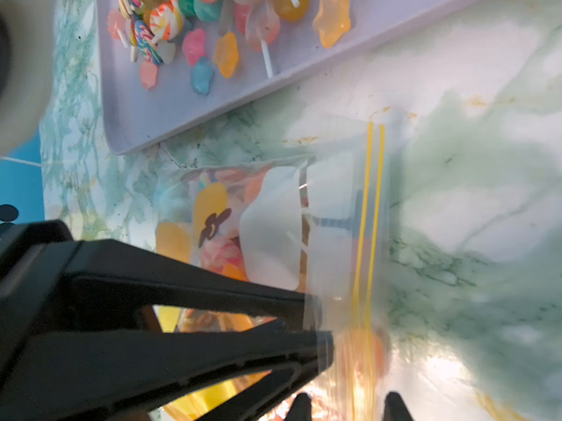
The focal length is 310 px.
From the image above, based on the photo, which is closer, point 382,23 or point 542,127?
point 542,127

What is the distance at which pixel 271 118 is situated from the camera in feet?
0.59

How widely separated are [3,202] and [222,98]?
594 millimetres

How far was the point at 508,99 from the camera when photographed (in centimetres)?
9.5

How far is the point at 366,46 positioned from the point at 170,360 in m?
0.13

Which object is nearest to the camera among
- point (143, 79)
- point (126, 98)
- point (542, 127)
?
point (542, 127)

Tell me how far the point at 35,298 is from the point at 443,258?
12.9 cm

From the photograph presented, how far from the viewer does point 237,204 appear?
6.19 inches

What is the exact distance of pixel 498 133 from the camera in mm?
97

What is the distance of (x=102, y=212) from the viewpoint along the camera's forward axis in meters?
0.39

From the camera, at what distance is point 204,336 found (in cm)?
9.5

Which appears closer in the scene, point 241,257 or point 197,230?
point 241,257

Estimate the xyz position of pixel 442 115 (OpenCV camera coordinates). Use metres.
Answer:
(0.061, -0.034, 0.111)

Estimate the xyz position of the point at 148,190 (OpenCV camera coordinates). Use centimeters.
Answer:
(-11.0, -1.5, 29.8)

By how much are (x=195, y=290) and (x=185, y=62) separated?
18.4 centimetres

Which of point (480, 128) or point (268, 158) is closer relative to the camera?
point (480, 128)

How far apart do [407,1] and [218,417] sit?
15.9cm

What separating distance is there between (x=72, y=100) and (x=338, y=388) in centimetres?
48.0

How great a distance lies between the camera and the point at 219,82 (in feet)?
0.70

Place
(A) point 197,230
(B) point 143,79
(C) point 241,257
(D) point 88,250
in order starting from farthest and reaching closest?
(B) point 143,79 > (A) point 197,230 > (C) point 241,257 > (D) point 88,250

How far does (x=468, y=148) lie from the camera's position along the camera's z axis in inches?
4.09

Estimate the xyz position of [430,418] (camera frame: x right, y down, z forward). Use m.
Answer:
(0.059, 0.077, 0.110)

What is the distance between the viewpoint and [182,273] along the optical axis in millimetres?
119
